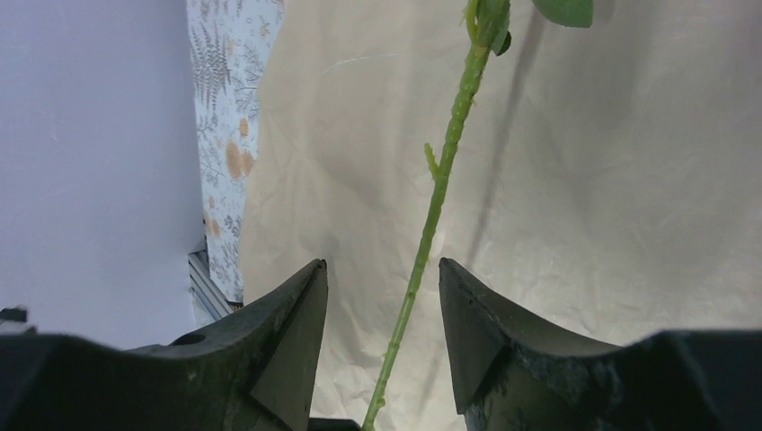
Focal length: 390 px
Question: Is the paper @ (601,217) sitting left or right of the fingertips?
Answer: right

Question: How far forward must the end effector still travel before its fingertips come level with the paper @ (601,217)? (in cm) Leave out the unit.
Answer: 2.2

